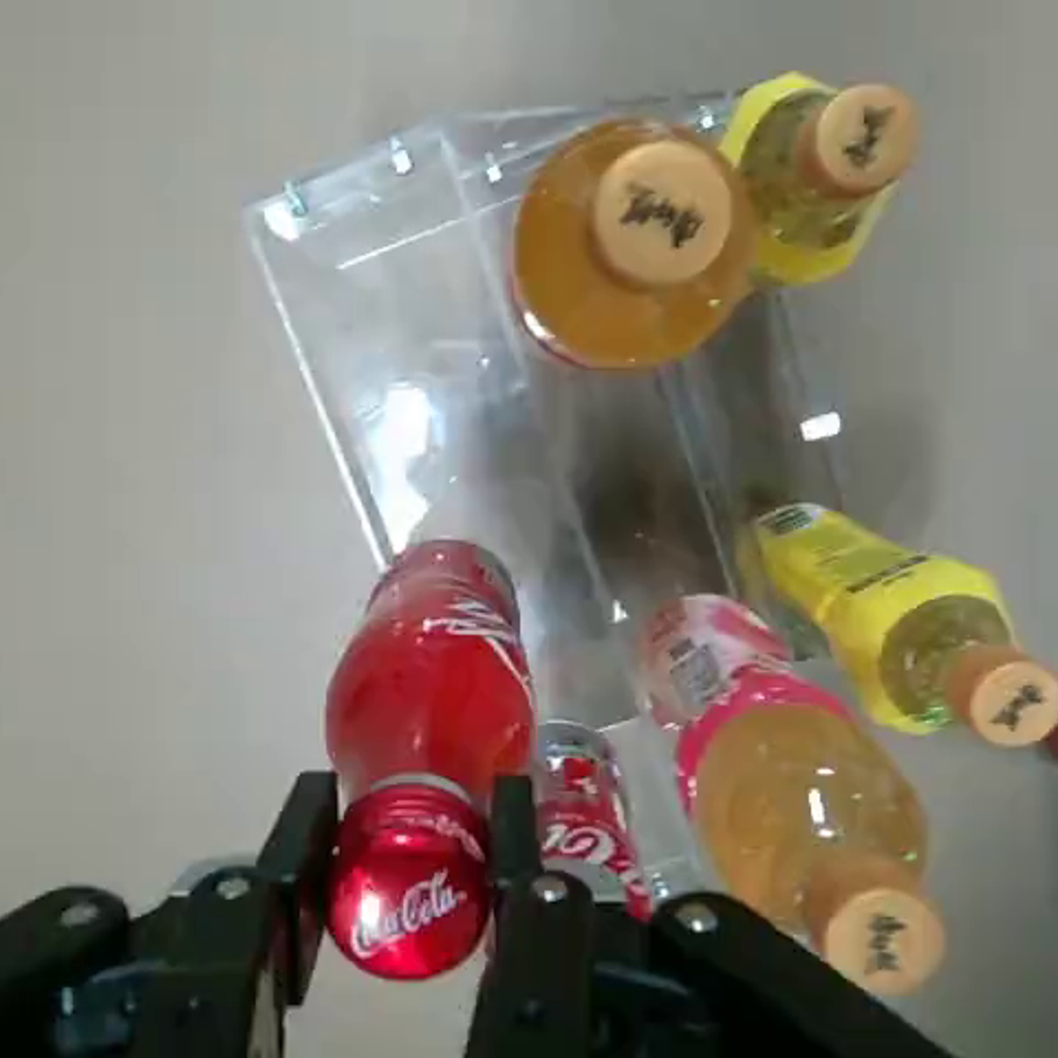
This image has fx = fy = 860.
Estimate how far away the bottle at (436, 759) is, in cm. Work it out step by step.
True size ≈ 4.0 cm
Opposite edges: (331, 759), (527, 759)
Apparent size = 527 - 331 = 196 px
Distance from the camera = focal length * true size / apparent size = 860 * 4.0 / 196 = 17.6 cm
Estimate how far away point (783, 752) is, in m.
0.265
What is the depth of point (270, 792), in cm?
53.5
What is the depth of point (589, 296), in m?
0.210
